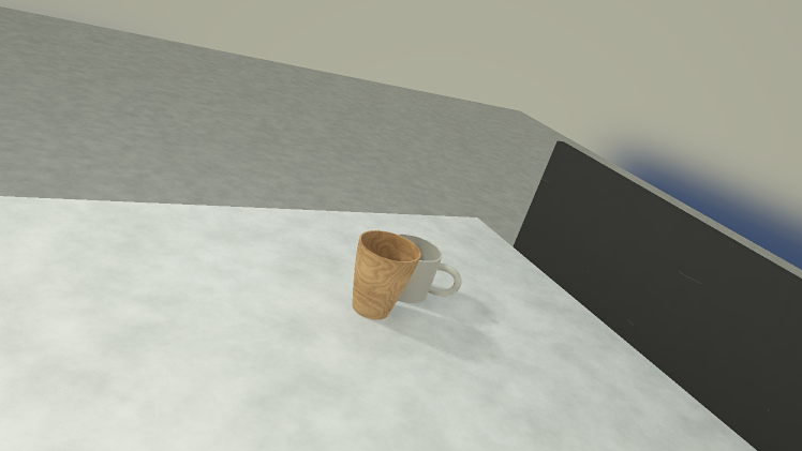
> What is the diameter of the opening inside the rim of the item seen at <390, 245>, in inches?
2.8
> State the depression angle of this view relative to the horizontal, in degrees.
23
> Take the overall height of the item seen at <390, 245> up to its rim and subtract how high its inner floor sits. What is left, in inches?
3.4
